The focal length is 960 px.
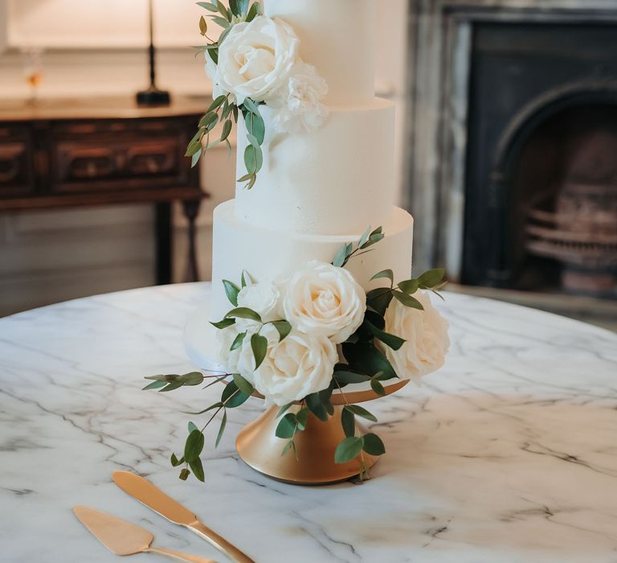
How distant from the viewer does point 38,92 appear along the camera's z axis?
317 cm

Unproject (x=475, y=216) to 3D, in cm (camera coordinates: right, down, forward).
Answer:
(62, -24, 359)

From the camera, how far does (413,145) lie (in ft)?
11.8

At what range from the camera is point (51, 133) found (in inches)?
108

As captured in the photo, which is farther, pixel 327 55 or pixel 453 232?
pixel 453 232

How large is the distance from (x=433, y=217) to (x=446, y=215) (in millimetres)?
48

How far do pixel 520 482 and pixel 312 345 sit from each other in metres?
0.34

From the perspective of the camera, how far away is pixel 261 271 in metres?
1.10

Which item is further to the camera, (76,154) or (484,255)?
(484,255)

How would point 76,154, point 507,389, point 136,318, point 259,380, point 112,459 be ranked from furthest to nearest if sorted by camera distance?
point 76,154
point 136,318
point 507,389
point 112,459
point 259,380

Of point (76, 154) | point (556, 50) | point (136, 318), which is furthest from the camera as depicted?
point (556, 50)

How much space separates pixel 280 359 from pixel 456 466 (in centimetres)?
31

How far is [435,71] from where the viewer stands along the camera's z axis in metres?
3.50

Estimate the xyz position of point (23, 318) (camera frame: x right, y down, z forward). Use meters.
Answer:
(-0.49, 0.06, 1.65)

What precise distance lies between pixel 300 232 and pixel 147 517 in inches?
14.0

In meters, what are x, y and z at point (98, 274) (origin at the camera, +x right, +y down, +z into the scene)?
(-0.75, -0.02, 3.46)

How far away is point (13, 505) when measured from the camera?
104 centimetres

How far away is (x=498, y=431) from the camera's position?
126 cm

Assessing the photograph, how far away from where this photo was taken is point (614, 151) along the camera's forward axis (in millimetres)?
3553

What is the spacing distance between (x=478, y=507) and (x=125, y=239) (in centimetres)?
259

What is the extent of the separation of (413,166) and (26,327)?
224 cm

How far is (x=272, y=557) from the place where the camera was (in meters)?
0.95

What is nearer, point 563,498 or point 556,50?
point 563,498
